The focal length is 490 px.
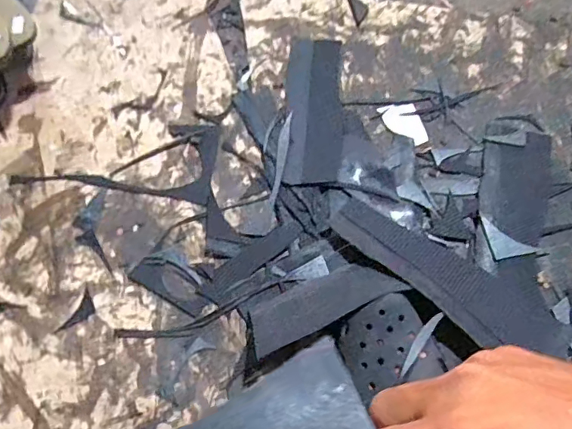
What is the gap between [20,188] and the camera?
2.175 feet

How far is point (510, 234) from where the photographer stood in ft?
1.992

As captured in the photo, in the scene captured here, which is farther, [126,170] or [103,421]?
[126,170]

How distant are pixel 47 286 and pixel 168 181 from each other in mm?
201

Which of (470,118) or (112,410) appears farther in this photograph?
(470,118)

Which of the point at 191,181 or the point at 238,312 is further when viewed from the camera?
the point at 191,181

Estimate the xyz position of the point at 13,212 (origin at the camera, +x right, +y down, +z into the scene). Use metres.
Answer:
(-0.362, -0.002, 0.649)

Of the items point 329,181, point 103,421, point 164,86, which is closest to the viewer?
point 103,421

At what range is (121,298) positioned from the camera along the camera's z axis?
60.2 cm

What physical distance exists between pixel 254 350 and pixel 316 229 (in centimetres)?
16.4

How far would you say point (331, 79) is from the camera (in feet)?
2.337

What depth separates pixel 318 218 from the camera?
61.5cm

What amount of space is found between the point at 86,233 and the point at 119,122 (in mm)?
171

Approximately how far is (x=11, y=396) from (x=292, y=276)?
1.165 feet

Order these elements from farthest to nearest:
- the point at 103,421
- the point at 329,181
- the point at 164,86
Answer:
1. the point at 164,86
2. the point at 329,181
3. the point at 103,421

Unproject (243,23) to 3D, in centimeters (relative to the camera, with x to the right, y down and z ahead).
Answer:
(-6.5, -29.6, 75.3)

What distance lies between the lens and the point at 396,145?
657 millimetres

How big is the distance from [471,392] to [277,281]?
1.353 feet

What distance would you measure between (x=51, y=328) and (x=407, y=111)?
54.5 centimetres

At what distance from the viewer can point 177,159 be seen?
2.212 ft

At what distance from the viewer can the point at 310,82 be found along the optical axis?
711mm

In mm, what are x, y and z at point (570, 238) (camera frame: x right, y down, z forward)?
(352, 29, 602)

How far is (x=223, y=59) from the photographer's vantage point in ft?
2.392
